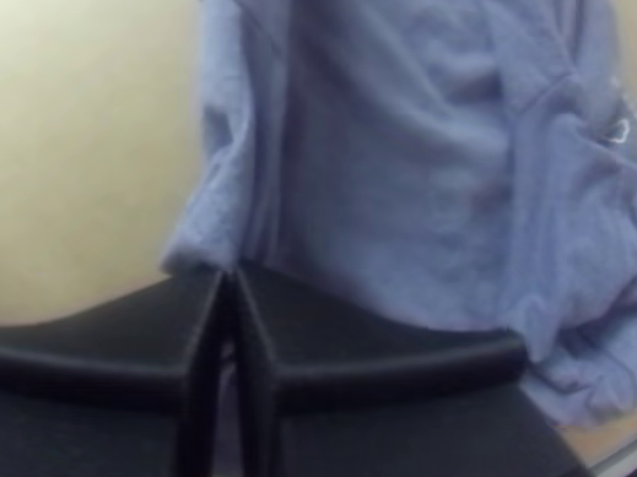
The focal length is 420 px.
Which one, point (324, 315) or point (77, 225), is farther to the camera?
point (77, 225)

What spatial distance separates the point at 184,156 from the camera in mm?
157

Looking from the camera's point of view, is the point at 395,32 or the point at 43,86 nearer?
the point at 43,86

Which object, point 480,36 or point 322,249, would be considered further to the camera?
point 480,36

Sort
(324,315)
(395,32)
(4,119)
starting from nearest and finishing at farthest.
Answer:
(324,315) → (4,119) → (395,32)

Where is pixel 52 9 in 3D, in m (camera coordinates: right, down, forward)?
(-0.113, -0.097, 0.136)

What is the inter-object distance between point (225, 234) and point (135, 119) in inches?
3.12

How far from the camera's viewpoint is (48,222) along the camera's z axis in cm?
14.3

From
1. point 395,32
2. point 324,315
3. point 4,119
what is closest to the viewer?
point 324,315

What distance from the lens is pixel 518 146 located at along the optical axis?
0.18 m

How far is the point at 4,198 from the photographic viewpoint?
0.14m

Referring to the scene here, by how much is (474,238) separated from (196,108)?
134mm

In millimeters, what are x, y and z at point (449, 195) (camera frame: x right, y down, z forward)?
(60, -17, 184)

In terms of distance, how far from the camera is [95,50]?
0.470 feet

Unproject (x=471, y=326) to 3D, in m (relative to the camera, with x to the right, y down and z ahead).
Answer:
(0.071, 0.042, 0.184)

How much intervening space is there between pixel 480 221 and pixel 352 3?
11.6 centimetres

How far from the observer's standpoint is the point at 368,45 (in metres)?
0.17

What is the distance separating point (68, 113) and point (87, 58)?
2.5cm

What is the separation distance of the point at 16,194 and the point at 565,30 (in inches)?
11.39

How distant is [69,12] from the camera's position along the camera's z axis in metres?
0.14

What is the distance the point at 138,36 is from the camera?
148mm

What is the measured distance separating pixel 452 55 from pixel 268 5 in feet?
0.34

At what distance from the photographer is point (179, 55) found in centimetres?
15.3
